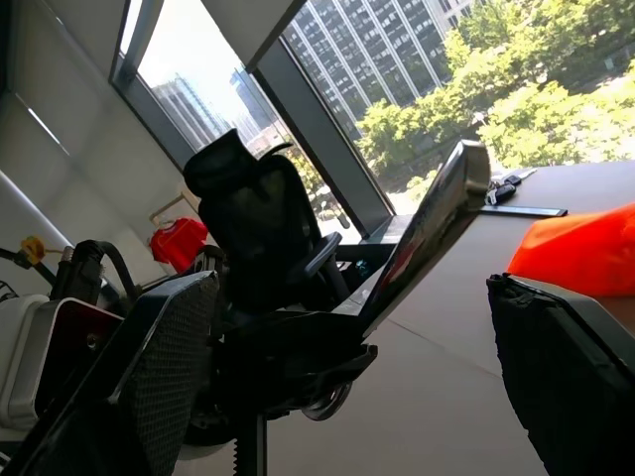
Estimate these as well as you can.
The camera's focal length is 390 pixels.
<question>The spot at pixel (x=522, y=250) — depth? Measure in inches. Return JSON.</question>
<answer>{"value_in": 17.9}</answer>
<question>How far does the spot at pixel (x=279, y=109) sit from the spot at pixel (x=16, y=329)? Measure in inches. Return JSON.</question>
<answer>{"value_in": 55.5}</answer>
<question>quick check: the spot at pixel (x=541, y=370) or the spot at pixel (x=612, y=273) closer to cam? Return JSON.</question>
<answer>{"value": "spot at pixel (x=541, y=370)"}</answer>
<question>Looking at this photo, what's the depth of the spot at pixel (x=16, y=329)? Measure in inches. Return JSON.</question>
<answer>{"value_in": 5.2}</answer>
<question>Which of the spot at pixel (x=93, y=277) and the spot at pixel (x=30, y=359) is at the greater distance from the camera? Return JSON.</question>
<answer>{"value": "spot at pixel (x=93, y=277)"}</answer>
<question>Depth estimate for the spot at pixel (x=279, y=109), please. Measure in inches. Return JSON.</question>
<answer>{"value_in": 56.6}</answer>
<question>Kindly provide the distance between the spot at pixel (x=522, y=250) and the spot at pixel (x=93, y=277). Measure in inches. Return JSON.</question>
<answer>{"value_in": 17.3}</answer>
